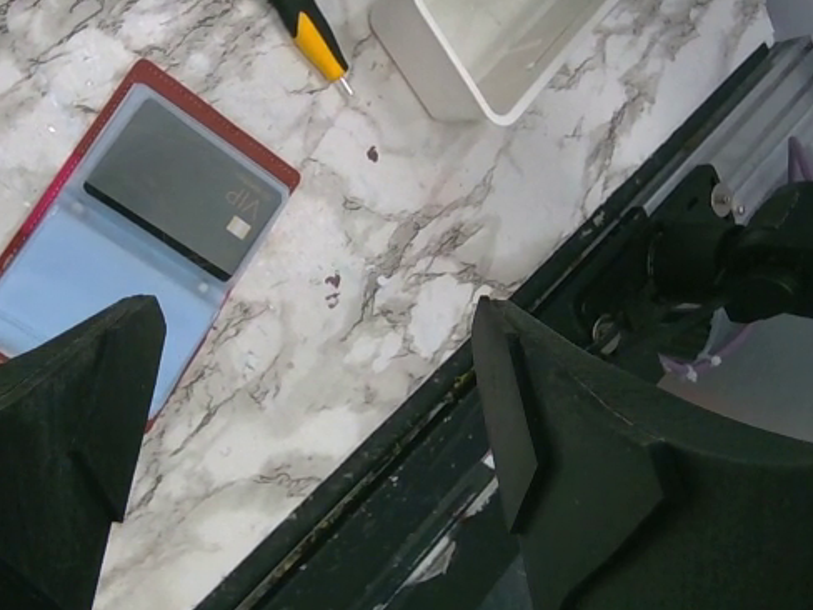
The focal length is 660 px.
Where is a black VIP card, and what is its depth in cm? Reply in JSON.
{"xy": [167, 174], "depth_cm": 31.7}
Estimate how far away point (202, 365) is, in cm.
34.3
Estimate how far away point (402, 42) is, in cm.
37.0
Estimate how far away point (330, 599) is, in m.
0.386
